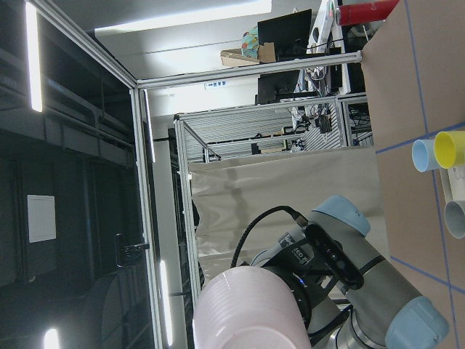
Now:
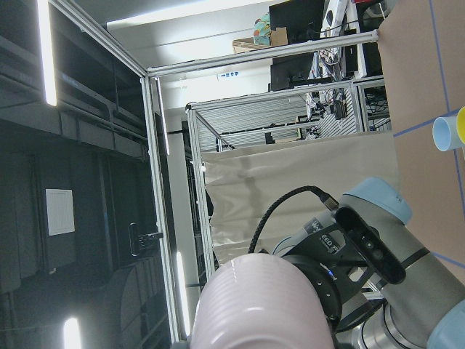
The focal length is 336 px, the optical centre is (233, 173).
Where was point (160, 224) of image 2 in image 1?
[147, 234]
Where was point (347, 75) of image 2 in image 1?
[332, 90]
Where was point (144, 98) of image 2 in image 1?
[134, 109]
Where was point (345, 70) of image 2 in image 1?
[330, 85]
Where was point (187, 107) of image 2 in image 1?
[175, 117]
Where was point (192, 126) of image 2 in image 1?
[180, 135]
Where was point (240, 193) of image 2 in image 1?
[227, 203]
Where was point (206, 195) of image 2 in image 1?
[192, 205]
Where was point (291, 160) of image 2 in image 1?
[277, 172]
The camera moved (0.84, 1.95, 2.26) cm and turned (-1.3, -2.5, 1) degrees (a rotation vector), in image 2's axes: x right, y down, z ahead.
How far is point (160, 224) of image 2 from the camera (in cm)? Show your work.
In image 1: (147, 234)
Lens distortion: small
With the camera's turn undone = (147, 234) rotated by (1.3, 2.5, -1) degrees = (164, 227)
Disparity in x = 164 − 160 = 4 px, too small to triangulate
Estimated depth ≈ 131.8 cm
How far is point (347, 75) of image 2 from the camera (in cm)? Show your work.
In image 1: (332, 90)
Lens distortion: small
With the camera's turn undone = (332, 90) rotated by (1.3, 2.5, -1) degrees = (347, 79)
Disparity in y = 79 − 75 = 4 px, too small to triangulate
Estimated depth ≈ 196.8 cm
